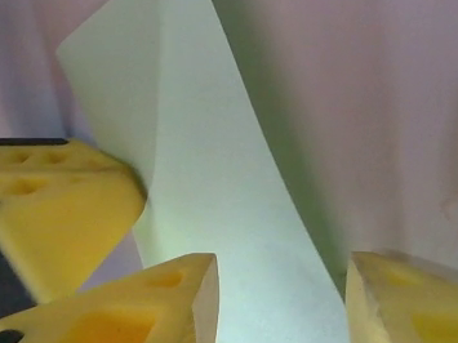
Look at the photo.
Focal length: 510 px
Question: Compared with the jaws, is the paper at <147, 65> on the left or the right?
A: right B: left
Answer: B

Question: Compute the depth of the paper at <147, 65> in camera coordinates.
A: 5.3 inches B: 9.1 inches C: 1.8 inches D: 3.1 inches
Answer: A

